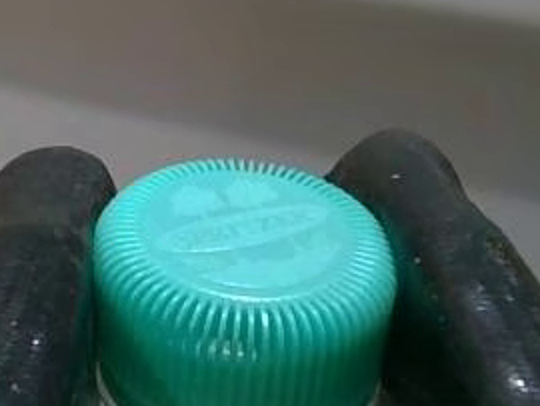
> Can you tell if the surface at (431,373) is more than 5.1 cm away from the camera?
yes
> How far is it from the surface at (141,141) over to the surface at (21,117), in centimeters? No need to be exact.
5 cm
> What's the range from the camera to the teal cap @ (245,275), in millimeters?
73 mm
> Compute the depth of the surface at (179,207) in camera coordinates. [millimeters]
83 mm
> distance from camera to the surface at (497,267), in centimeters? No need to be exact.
7 cm
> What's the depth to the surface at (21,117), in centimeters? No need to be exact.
28 cm
